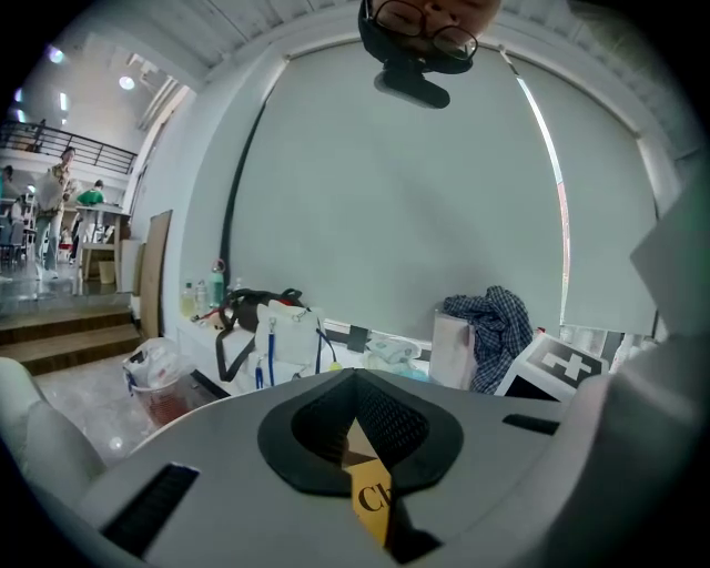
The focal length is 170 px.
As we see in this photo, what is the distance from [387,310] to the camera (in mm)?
604

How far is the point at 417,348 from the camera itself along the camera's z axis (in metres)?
0.54

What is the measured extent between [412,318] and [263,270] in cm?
71.7

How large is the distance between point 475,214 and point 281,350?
808mm

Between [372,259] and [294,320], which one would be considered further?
[372,259]

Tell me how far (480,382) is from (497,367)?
0.182ft

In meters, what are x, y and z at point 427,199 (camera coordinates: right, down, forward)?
(0.272, -0.318, 0.543)

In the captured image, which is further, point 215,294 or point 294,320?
point 215,294

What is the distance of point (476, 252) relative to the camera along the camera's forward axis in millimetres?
504

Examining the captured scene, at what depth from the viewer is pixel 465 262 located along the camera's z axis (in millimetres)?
517

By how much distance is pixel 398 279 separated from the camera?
0.59 metres

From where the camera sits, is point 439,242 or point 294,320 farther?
point 439,242

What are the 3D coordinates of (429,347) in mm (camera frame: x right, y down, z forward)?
(279, 226, 561)

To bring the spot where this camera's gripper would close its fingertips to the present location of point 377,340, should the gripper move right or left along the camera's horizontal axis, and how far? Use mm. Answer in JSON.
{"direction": "right", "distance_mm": 73}

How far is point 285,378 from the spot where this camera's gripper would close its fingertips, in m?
0.48

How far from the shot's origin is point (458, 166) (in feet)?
1.64

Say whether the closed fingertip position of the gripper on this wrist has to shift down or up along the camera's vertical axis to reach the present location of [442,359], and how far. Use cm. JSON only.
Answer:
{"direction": "down", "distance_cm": 16.8}

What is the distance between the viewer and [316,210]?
2.210 ft

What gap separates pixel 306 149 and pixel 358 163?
309 mm

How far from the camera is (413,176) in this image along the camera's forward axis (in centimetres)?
55.3

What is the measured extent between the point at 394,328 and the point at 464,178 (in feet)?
2.08

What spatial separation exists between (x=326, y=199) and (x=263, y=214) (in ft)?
1.20

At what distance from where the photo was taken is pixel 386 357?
1.562 feet

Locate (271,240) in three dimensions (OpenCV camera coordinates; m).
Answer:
(-0.399, -0.224, 0.755)

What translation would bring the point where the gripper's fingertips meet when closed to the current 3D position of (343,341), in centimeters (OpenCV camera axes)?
(-5.2, 19.0, 60.7)
